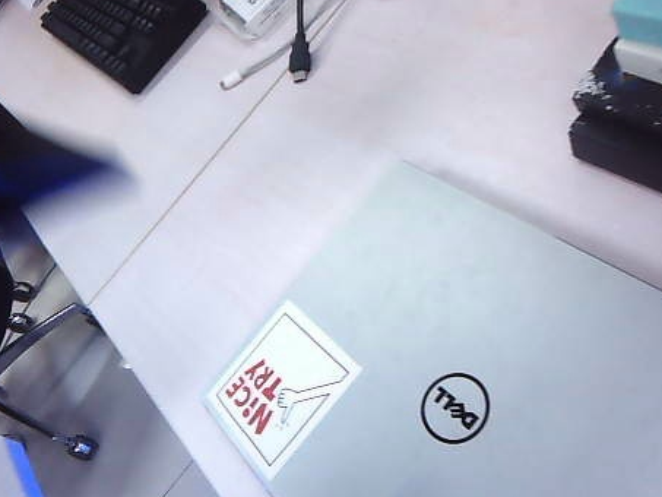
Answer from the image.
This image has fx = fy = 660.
(1) Along the viewing direction, how far away is the white red-lettered sticker at (279, 388), in centimetres? Return JSON.
Solution: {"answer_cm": 45.1}
(2) Range to the black keyboard at (122, 18), in centimetres? Return JSON.
Solution: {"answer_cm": 83.6}
(3) is point (523, 76) closer than 90 cm to the camera
Return JSON.
Solution: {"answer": true}
(4) I need to know which is nearer the camera, point (28, 41) or the round Dell logo at (453, 408). Return JSON.
Solution: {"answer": "round Dell logo at (453, 408)"}
